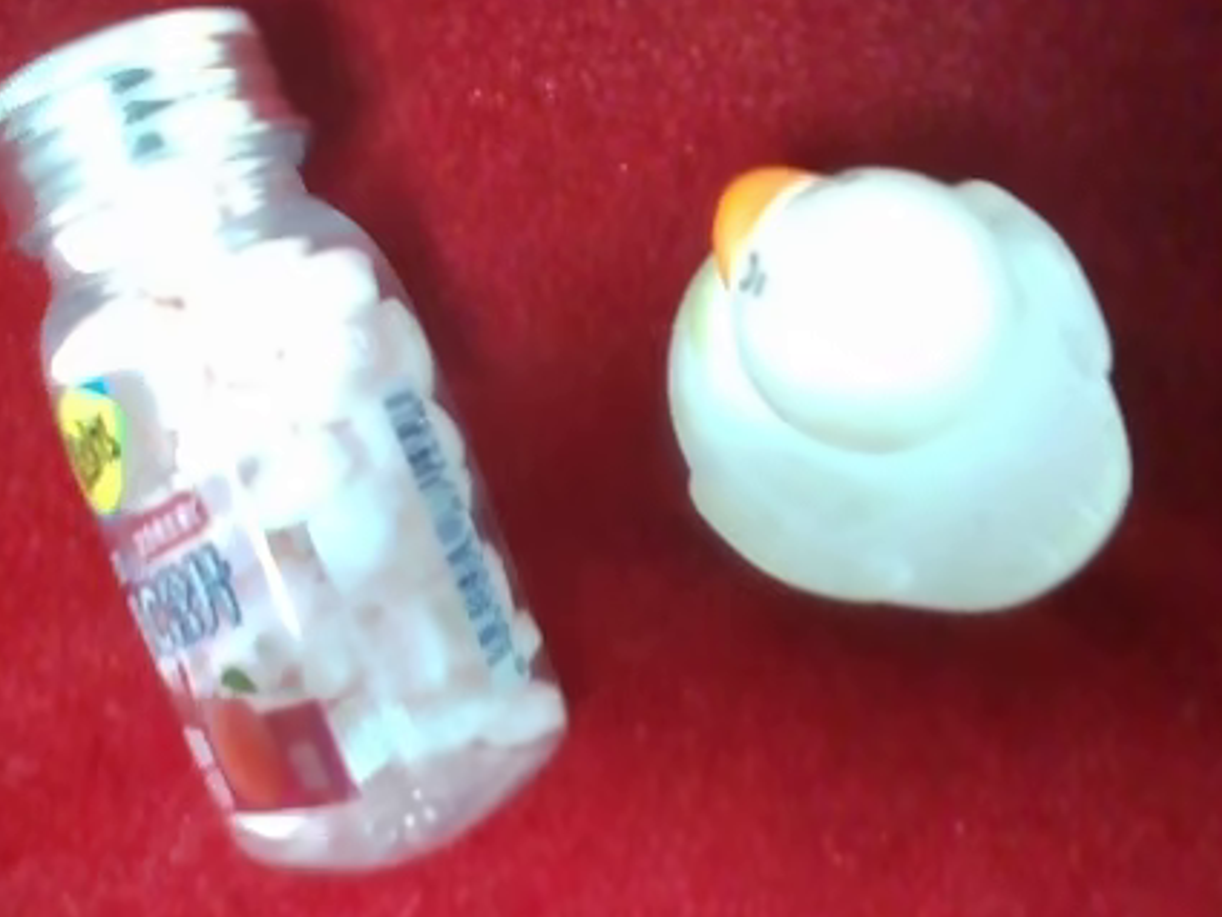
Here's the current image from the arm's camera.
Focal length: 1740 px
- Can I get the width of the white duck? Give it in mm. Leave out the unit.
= 45
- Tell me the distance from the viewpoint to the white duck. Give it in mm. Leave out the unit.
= 166
